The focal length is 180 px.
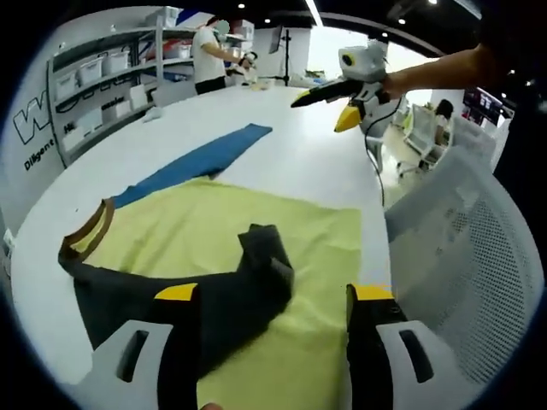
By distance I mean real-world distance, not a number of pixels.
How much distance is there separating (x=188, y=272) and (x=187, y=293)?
0.316 ft

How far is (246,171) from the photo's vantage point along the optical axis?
31.9 centimetres

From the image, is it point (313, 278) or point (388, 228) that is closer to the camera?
point (313, 278)

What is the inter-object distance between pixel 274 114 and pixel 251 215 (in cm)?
52.1

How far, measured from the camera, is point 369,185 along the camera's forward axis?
304mm

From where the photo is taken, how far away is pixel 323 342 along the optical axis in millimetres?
123

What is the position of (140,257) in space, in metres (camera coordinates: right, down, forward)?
(-0.168, 0.065, 0.170)

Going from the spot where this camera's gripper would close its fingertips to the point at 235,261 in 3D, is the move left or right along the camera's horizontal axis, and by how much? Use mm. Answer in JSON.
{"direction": "left", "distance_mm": 42}

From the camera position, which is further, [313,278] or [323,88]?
[323,88]

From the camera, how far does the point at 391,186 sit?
1.619 meters

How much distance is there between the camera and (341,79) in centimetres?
26.8

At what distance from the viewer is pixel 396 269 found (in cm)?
19.4

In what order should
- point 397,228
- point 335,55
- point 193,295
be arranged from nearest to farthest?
1. point 193,295
2. point 397,228
3. point 335,55

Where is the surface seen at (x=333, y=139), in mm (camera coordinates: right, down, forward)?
(155, -177, 459)

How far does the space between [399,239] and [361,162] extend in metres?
0.206

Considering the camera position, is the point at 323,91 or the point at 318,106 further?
the point at 318,106

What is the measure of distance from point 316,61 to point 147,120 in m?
5.469

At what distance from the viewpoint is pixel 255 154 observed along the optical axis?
36.9 cm

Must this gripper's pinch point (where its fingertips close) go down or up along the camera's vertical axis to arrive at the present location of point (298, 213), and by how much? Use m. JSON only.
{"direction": "up", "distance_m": 0.039}

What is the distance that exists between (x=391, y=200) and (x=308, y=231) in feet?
5.267

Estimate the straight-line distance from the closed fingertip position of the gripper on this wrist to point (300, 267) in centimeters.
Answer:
6.6

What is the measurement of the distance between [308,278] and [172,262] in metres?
0.150

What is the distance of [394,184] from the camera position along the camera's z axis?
1657 mm

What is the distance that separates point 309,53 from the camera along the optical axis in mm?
3979

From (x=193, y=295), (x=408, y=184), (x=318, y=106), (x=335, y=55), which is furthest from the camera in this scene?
(x=335, y=55)

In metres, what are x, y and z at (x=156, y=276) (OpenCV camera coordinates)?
(-0.133, 0.080, 0.157)

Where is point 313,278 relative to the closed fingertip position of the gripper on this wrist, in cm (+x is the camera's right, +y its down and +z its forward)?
(4.0, 2.5, 4.9)
